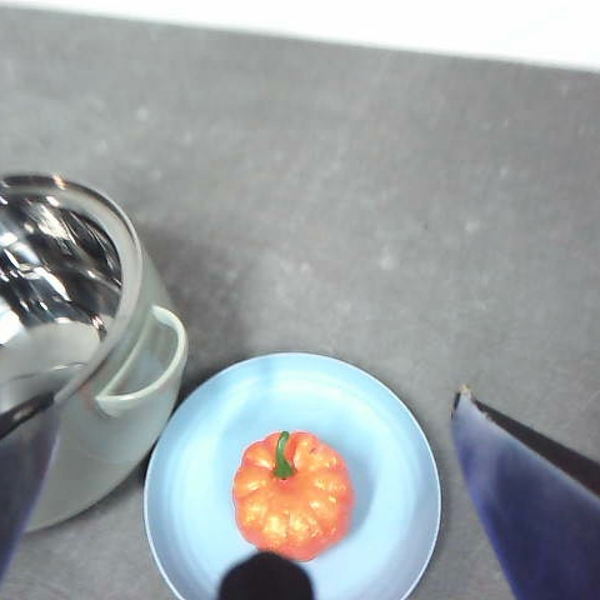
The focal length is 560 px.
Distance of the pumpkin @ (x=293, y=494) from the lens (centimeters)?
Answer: Estimated at 34.5 centimeters.
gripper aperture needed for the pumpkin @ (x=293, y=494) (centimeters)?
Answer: Close to 7.4 centimeters.
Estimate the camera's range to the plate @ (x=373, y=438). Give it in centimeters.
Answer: I'd say 41.4 centimeters.
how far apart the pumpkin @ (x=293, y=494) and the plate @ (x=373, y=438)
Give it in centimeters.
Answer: About 9.5 centimeters apart.
